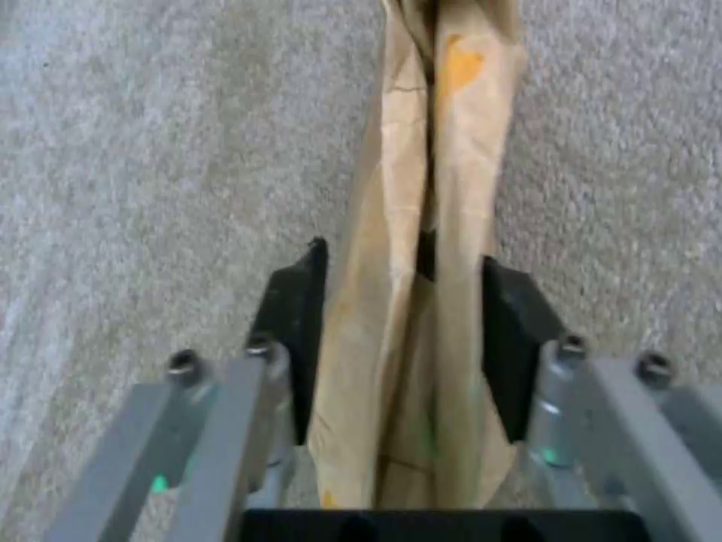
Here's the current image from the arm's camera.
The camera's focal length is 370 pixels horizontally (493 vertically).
The nearer to the camera, of the spot at (96, 51) and the spot at (329, 172), is the spot at (329, 172).
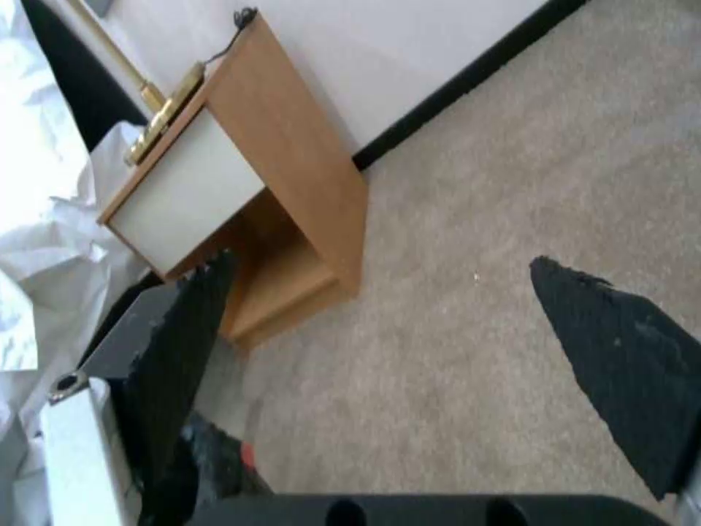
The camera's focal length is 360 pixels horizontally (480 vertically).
The nearer to the camera, of the spot at (98, 389) and the spot at (5, 189), is the spot at (98, 389).
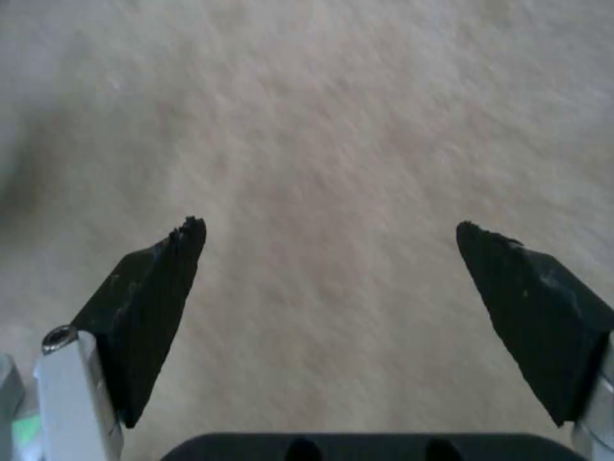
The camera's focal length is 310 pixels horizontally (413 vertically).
The nearer to the camera, of the spot at (267, 360) and the spot at (492, 38), is the spot at (267, 360).
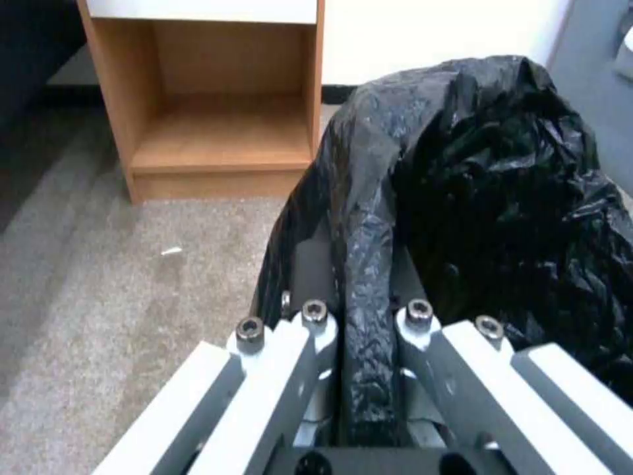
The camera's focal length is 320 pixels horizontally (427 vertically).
The nearer to the camera, of the spot at (396, 290) and the spot at (583, 234), is the spot at (396, 290).
